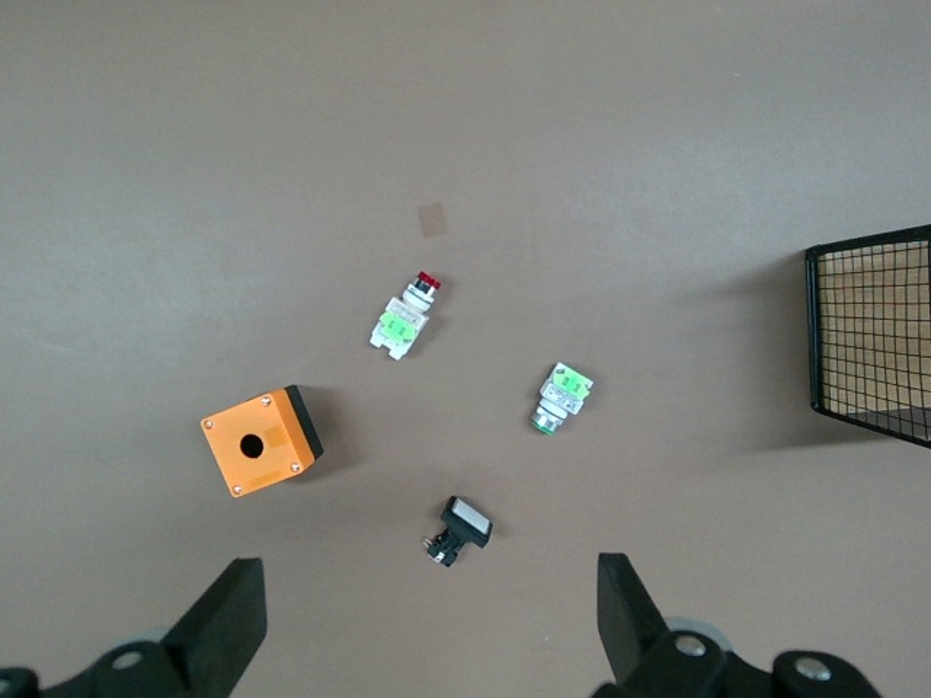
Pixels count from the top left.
<question>Determine whether the orange box seen at x=264, y=439 is narrower than 200 millimetres. (yes/no)</question>
<answer>Yes</answer>
